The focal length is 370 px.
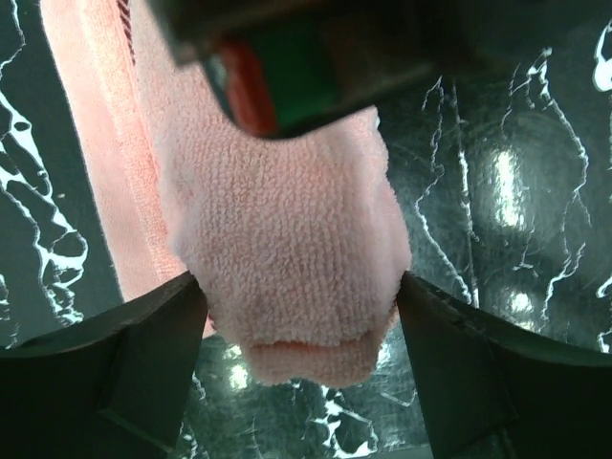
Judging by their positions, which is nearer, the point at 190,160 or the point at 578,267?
the point at 190,160

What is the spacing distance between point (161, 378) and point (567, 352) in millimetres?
96

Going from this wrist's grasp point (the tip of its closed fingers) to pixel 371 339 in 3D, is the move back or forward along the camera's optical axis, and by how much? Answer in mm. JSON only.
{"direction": "back", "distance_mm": 24}

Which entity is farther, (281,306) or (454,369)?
(281,306)

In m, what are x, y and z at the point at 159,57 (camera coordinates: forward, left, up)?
(0.127, 0.051, 0.060)

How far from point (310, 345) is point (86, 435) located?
68mm

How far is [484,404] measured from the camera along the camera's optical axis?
0.251 ft

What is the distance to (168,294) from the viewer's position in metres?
0.111

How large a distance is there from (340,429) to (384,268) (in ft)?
0.399

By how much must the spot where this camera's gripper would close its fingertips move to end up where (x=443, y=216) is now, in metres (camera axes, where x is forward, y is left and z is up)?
(0.036, -0.069, 0.027)

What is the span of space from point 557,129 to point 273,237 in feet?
0.514

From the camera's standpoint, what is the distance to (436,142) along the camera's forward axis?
0.180 metres

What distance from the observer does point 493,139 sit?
0.180 metres

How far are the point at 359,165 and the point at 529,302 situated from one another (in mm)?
139

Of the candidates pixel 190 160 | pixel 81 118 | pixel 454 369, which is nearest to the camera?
pixel 454 369

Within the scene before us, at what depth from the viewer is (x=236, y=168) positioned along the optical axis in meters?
0.112

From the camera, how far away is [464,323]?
3.57 inches

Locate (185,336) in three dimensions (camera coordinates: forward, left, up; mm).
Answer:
(119, 39, -33)

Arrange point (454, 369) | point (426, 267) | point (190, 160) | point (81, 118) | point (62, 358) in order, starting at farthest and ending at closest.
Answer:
1. point (426, 267)
2. point (81, 118)
3. point (190, 160)
4. point (454, 369)
5. point (62, 358)

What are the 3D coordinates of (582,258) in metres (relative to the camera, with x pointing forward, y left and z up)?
(0.188, -0.140, -0.013)

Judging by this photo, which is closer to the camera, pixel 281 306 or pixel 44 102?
pixel 281 306

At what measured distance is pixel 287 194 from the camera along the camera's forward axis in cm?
11.0

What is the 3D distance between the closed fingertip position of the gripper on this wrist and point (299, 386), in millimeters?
78

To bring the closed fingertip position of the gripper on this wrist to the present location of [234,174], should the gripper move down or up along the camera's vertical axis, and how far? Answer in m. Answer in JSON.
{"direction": "up", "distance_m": 0.037}

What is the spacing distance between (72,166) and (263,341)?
13.5 centimetres

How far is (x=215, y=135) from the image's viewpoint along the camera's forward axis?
0.370ft

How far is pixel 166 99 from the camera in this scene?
0.125m
